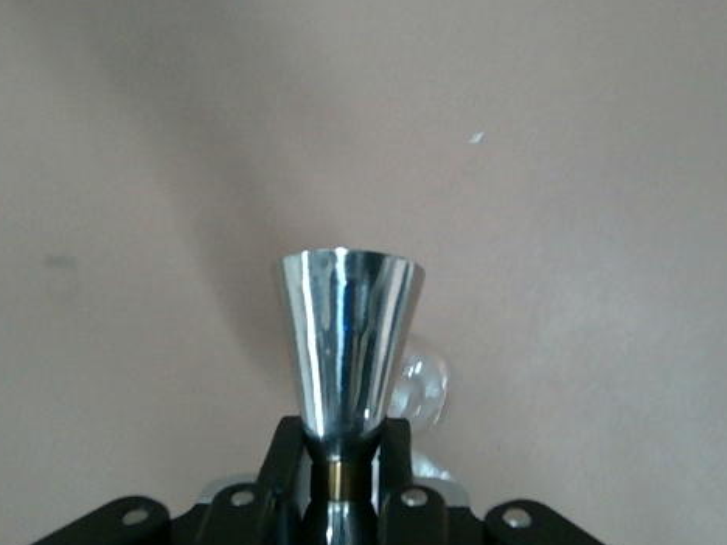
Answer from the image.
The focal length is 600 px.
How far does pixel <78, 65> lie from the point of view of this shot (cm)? Around 32.2 cm
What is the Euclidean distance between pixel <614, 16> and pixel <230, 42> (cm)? Around 19.8 cm
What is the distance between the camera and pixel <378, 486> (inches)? Around 5.4 in
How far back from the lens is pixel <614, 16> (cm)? Around 29.6 cm
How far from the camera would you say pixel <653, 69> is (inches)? Around 11.9 in
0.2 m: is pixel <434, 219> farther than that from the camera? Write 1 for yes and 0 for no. 1
